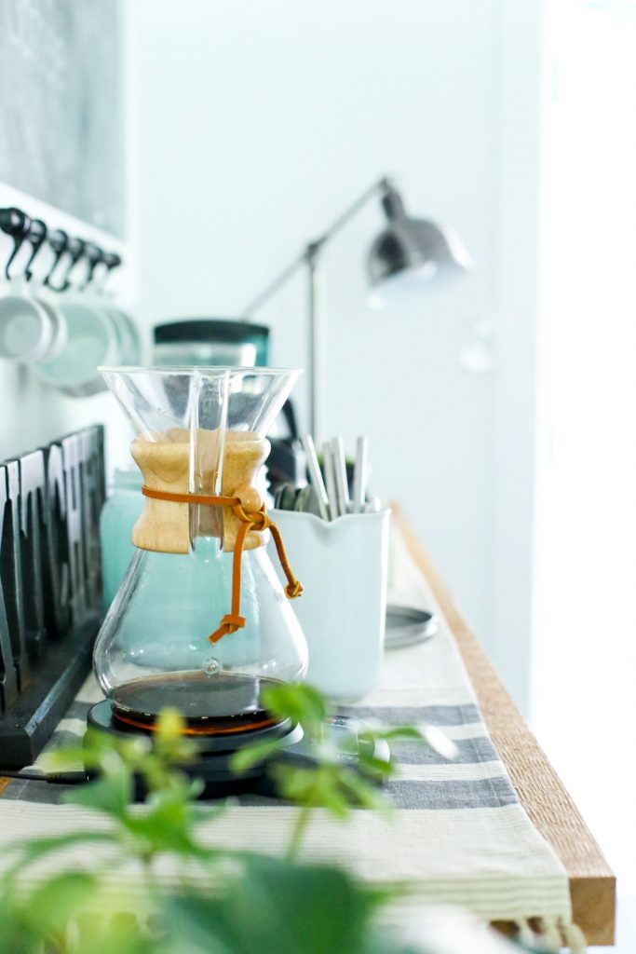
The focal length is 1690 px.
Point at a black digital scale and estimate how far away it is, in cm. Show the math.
Pixel: (256, 773)
Opposite edges: (87, 722), (388, 754)
Span in the image = sqrt((388 - 87)^2 + (754 - 722)^2) = 303 px
Physical span: about 17.3 cm
Distance = focal length * physical span / span in the image = 1690 * 17.3 / 303 = 96.5 cm
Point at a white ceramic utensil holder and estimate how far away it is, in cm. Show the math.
Pixel: (341, 596)
Opposite edges: (332, 522), (350, 700)
Span in the image = sqrt((350 - 332)^2 + (700 - 522)^2) = 179 px
Physical span: about 12.0 cm
Distance = focal length * physical span / span in the image = 1690 * 12.0 / 179 = 113.3 cm
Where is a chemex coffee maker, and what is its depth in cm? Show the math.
Pixel: (206, 577)
Opposite edges: (191, 370), (222, 794)
Span in the image = sqrt((222 - 191)^2 + (794 - 370)^2) = 425 px
Physical span: about 25.1 cm
Distance = focal length * physical span / span in the image = 1690 * 25.1 / 425 = 99.8 cm
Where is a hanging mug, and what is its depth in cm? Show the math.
Pixel: (81, 348)
Opposite edges: (70, 396), (93, 301)
Span in the image = sqrt((93 - 70)^2 + (396 - 301)^2) = 98 px
Physical span: about 8.5 cm
Distance = focal length * physical span / span in the image = 1690 * 8.5 / 98 = 146.6 cm
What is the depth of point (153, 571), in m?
1.01
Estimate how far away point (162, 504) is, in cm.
99.7
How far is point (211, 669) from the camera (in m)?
1.01
